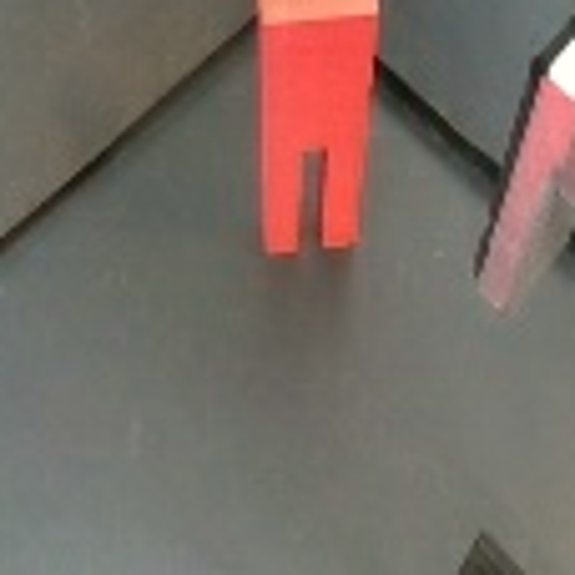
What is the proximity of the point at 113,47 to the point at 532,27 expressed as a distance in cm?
18.8

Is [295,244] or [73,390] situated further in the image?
[295,244]

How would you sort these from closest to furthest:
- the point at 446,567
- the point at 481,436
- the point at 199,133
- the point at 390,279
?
the point at 446,567
the point at 481,436
the point at 390,279
the point at 199,133

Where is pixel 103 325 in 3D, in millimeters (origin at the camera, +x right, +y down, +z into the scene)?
(-76, 11, 328)

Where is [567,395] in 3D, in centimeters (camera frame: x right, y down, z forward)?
(11.1, 3.2, 31.8)

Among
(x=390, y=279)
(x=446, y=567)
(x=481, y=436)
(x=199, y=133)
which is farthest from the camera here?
(x=199, y=133)

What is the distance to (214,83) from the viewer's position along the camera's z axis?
386 millimetres

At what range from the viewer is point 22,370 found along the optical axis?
12.56 inches

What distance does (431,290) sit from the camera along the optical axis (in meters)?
0.34

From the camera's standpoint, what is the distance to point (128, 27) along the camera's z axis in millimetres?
358

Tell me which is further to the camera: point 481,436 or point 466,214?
point 466,214

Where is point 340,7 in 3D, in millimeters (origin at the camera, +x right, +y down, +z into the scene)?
(18, -71, 264)

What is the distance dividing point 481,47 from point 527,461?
141mm

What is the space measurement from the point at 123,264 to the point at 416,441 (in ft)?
0.44

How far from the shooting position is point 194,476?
0.30 meters

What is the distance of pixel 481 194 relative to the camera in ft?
1.18

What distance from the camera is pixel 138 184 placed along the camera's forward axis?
36.0 centimetres

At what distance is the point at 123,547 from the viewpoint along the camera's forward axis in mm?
290

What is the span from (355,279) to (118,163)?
117 mm

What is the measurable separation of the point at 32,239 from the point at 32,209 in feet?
0.03

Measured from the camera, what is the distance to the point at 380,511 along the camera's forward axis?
29.7cm

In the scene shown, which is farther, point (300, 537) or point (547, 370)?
point (547, 370)

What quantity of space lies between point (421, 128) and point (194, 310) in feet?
0.42
